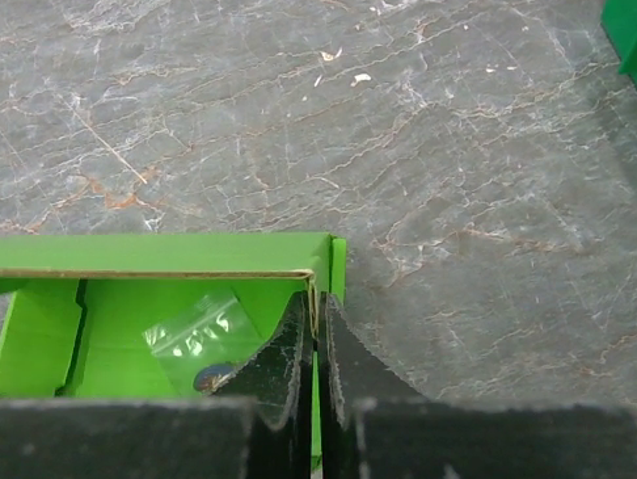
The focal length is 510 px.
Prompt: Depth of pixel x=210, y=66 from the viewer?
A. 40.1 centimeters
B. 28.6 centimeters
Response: B

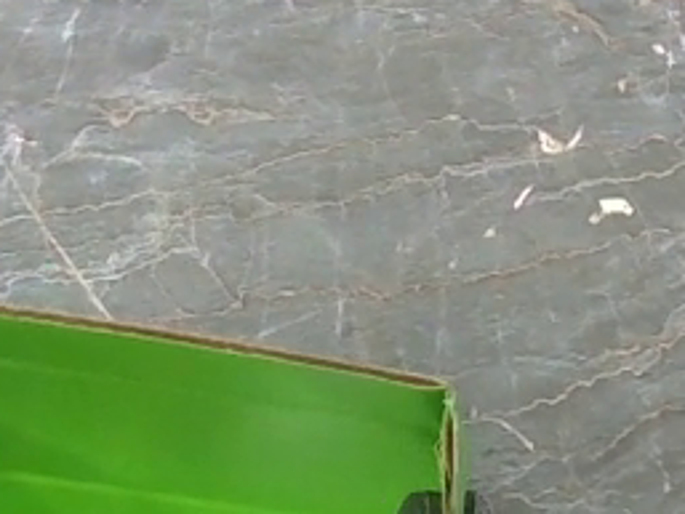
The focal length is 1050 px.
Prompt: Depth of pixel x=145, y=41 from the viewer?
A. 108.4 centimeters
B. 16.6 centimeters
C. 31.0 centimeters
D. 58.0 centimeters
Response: C

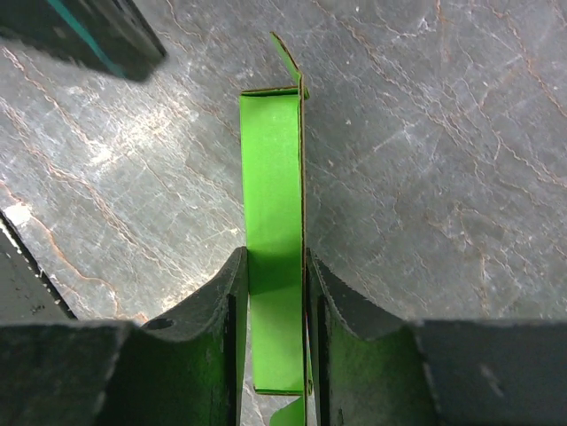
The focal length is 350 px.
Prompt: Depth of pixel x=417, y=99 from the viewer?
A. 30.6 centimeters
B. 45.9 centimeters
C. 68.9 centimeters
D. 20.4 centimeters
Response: D

